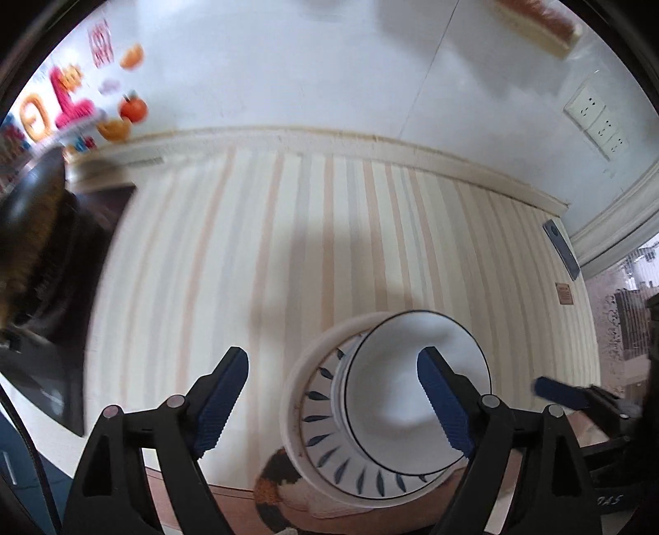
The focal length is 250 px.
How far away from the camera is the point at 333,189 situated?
335mm

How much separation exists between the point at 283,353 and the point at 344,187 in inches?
9.25

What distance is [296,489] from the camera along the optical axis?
189mm

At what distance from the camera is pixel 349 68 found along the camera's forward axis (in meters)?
0.233

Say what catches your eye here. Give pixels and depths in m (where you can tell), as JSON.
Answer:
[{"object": "striped tablecloth", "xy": [288, 247], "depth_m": 0.291}, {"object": "dark pan", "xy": [33, 214]}, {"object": "plain white bowl", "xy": [412, 391]}, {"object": "wider white dish", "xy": [295, 379], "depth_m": 0.199}]

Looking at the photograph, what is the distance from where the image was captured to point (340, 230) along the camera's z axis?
311 millimetres

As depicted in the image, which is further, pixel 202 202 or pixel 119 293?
pixel 202 202

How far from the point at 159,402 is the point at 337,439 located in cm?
19.0

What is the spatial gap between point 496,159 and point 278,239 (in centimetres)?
41.0

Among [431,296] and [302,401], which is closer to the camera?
[302,401]

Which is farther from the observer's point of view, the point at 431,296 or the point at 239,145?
the point at 239,145

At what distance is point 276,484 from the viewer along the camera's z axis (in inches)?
7.40

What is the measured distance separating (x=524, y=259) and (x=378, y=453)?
0.424 m

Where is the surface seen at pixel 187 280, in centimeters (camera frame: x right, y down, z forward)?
(-16.4, 0.2, 25.7)

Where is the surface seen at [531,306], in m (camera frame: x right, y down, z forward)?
(0.336, 0.047, 0.322)

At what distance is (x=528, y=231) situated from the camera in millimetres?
393

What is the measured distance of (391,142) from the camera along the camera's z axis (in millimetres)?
345

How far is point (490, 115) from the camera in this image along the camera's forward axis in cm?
27.0
